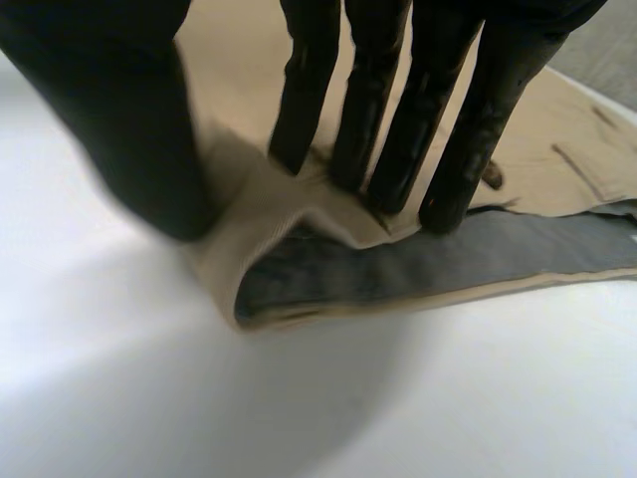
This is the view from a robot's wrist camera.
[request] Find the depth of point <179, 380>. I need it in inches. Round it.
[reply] Roughly 6 inches.
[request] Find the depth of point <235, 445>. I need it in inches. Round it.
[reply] Roughly 5 inches.
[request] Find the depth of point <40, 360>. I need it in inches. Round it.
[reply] Roughly 6 inches.
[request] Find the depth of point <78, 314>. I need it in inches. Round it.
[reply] Roughly 6 inches.
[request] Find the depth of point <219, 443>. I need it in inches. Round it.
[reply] Roughly 5 inches.
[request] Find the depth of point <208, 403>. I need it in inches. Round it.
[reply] Roughly 6 inches.
